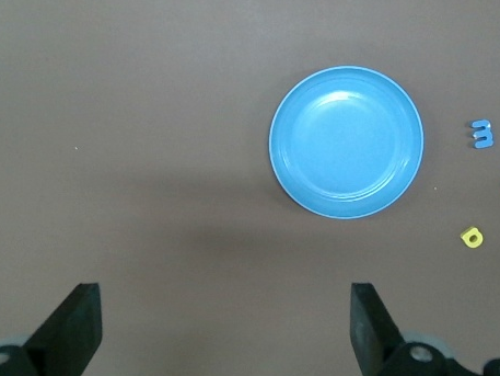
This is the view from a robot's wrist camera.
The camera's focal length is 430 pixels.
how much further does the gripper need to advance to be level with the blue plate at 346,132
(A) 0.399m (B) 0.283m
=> A
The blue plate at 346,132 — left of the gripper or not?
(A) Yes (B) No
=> B
